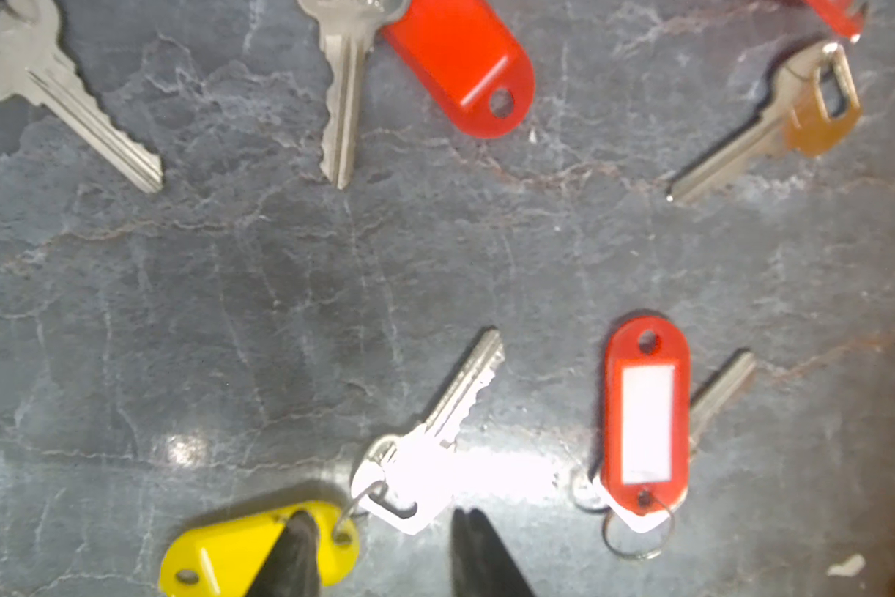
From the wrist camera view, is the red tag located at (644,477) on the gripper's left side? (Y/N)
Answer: N
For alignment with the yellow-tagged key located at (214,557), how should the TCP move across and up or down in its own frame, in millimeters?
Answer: left: 41 mm / down: 27 mm
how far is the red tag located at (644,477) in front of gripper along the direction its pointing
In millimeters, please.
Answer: 27 mm
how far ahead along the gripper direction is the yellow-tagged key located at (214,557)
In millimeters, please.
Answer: 12 mm
